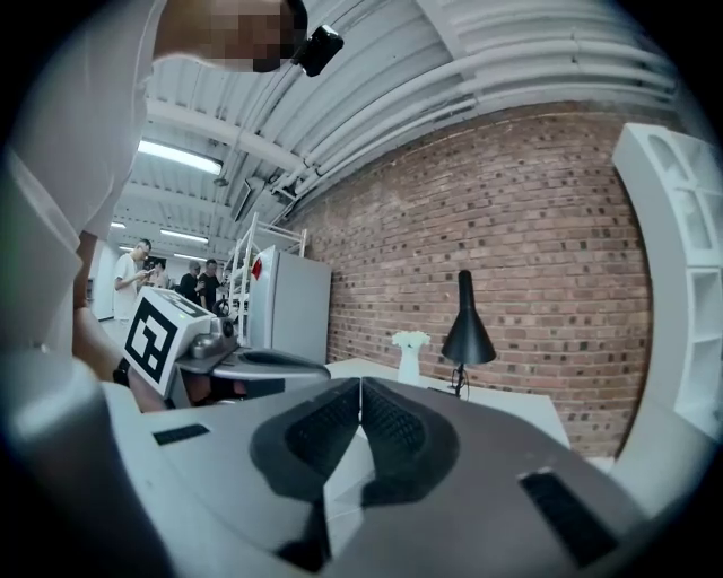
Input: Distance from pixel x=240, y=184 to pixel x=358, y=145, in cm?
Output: 216.4 cm
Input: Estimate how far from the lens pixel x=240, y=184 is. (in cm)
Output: 211.9 cm
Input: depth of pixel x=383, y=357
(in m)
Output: 1.120 m
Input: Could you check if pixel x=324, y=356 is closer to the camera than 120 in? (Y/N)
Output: Y
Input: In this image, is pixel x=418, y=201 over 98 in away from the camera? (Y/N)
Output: N
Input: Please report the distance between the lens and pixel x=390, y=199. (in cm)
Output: 123.8 cm
